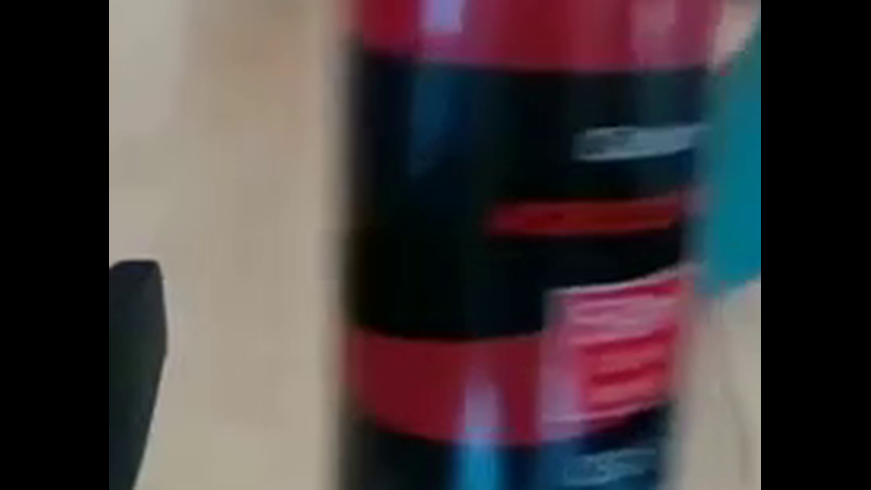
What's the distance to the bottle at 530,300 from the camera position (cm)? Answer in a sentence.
Looking through the camera, the bottle at 530,300 is about 8.3 centimeters away.
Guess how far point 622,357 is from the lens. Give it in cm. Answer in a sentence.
In this image, the depth of point 622,357 is roughly 8.7 centimeters.
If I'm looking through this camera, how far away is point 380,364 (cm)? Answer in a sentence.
The distance from the camera to point 380,364 comes out to 9.0 centimeters.
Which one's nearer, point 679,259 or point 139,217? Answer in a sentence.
Comparing point 679,259 with point 139,217, the nearer to the camera is point 679,259.
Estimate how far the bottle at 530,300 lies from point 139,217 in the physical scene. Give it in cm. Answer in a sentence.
Taking depth into account, point 139,217 and the bottle at 530,300 are 31.5 centimeters apart.
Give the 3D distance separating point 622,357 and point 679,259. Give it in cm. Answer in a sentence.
Point 679,259 lies at a distance from point 622,357 of about 1.0 centimeters.
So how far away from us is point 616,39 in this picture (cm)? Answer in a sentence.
Point 616,39 is at a depth of 7.8 centimeters.
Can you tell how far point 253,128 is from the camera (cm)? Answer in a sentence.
The camera sees point 253,128 at a depth of 41.0 centimeters.
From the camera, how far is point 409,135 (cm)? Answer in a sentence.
The depth of point 409,135 is 8.2 centimeters.
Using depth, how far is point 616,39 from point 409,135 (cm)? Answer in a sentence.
The distance from point 616,39 to point 409,135 is 1.8 centimeters.
